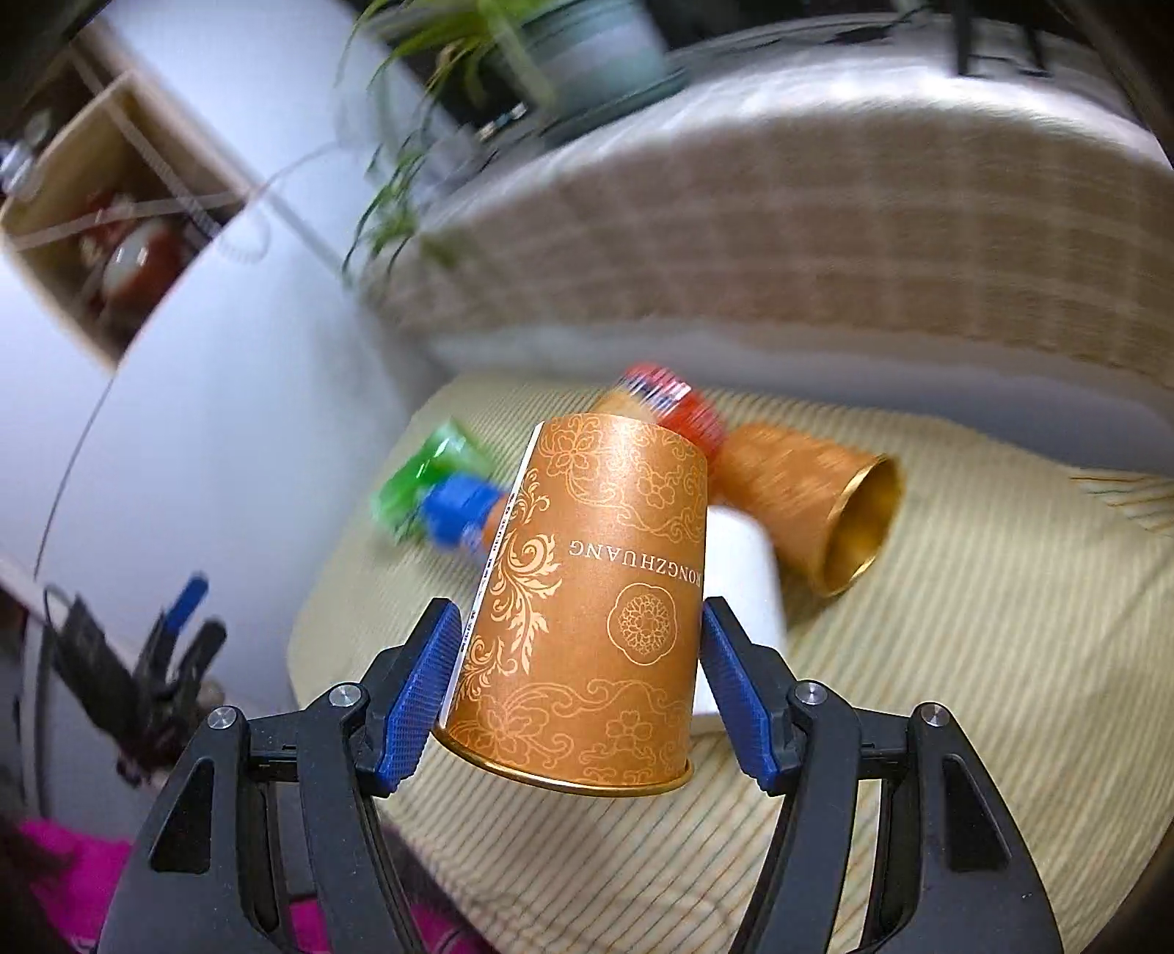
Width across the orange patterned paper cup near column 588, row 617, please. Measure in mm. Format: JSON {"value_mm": 55}
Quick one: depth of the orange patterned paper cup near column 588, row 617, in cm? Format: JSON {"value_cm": 9.4}
